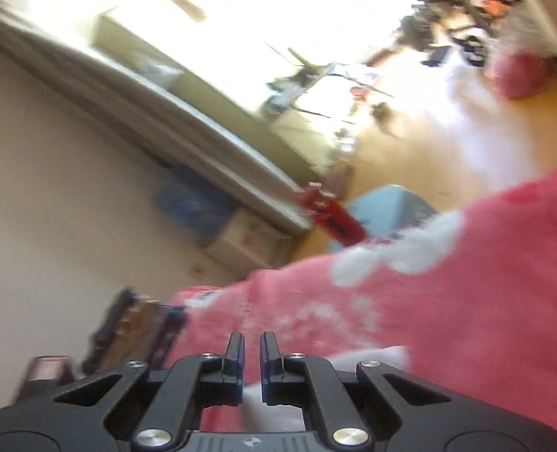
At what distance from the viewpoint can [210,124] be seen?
4.988ft

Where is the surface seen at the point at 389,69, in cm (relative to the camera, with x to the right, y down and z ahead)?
(87.6, -122.7, 232.3)

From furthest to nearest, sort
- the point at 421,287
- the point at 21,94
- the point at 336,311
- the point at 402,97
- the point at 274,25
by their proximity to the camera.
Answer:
the point at 274,25, the point at 402,97, the point at 21,94, the point at 336,311, the point at 421,287

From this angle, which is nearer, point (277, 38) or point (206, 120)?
point (206, 120)

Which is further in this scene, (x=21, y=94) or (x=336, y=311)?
(x=21, y=94)

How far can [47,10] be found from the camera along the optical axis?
4.262 ft

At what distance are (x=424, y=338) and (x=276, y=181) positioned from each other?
56.92 inches

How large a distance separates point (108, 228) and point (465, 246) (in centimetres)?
156.8

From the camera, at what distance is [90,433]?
0.048 metres

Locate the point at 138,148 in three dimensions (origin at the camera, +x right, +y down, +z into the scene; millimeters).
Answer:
(-737, -426, 1652)

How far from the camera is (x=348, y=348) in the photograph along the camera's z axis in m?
0.331

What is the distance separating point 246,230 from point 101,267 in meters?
0.750

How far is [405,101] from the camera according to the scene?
179.3 centimetres

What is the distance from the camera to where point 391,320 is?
1.015 ft

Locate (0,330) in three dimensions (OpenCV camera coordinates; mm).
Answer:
(-1214, 432, 1041)

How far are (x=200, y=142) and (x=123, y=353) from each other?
111.6 centimetres

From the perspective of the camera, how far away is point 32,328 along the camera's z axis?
3.748ft

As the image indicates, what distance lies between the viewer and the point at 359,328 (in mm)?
338

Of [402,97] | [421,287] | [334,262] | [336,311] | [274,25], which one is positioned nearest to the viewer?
[421,287]

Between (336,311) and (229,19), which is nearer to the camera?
(336,311)

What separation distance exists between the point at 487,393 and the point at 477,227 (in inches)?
6.38

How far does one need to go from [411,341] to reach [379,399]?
234 millimetres

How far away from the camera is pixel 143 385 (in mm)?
76
